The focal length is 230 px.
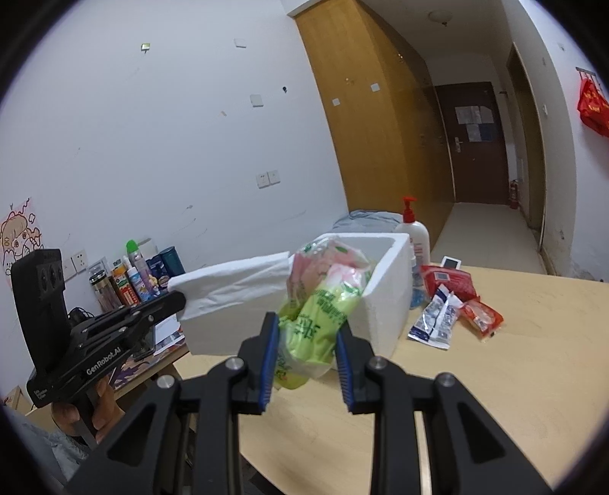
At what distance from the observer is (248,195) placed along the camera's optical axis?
127.1cm

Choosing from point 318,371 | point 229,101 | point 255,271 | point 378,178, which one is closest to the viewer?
point 318,371

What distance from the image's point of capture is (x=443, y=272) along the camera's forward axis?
395 millimetres

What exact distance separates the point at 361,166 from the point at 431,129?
1347 mm

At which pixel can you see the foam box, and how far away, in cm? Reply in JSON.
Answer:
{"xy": [388, 289], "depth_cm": 28.3}

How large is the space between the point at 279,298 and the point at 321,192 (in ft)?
5.33

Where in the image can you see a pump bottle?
[415, 240]

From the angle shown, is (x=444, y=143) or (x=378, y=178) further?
(x=444, y=143)

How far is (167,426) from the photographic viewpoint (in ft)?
0.16

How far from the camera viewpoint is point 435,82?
8.329 ft

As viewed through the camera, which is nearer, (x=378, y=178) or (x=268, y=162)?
(x=268, y=162)

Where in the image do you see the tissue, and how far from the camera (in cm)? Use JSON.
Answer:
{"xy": [232, 286], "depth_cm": 18.3}

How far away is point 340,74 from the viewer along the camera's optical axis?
138.9cm

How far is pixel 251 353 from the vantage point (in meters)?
0.09

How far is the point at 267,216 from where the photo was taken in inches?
54.48

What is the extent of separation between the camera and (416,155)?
5.418 ft

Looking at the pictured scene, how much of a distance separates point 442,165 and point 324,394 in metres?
3.20

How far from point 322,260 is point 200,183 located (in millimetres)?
1143

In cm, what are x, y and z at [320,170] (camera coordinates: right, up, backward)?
(11.8, 67.1, -168.5)

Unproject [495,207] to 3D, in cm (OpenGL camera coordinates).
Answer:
(305.4, 83.2, -274.9)
